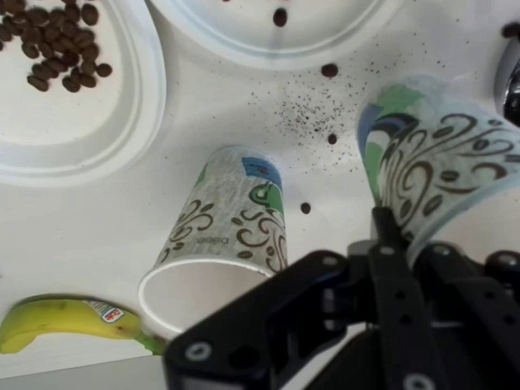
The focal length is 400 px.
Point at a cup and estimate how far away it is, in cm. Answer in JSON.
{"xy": [481, 192], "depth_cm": 12.2}
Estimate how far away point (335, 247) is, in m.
0.37
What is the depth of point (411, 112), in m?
0.18
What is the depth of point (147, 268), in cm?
39.1
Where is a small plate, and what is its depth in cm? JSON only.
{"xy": [53, 138], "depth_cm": 28.4}
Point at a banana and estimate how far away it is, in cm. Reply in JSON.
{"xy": [48, 315], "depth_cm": 40.7}
